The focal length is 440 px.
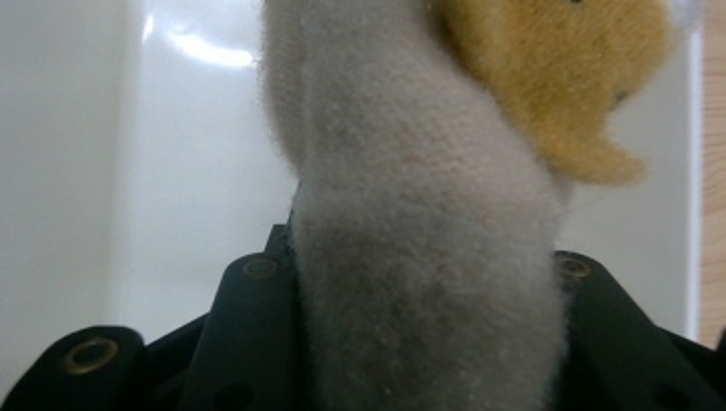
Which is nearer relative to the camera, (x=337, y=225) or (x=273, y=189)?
(x=337, y=225)

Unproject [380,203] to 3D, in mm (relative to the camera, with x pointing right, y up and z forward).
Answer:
(3, 0, 64)

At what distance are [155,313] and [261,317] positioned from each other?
14.3cm

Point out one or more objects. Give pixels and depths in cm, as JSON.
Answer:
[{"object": "plush toy", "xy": [418, 217], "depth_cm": 6.2}]

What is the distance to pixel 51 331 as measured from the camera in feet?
0.58

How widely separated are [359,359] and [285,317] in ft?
0.05

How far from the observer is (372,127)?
0.07 meters

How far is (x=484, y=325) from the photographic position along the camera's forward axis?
0.06 m

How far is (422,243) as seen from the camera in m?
0.06

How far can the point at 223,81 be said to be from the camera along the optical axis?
197mm

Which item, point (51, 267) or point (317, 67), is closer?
point (317, 67)

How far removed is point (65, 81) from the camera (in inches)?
6.91

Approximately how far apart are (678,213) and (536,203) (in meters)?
0.24

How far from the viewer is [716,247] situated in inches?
9.91

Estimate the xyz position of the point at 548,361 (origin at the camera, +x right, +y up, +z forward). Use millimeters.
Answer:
(27, -23, 63)

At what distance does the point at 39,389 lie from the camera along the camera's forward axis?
5.6 cm

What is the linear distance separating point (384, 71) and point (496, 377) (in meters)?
0.05
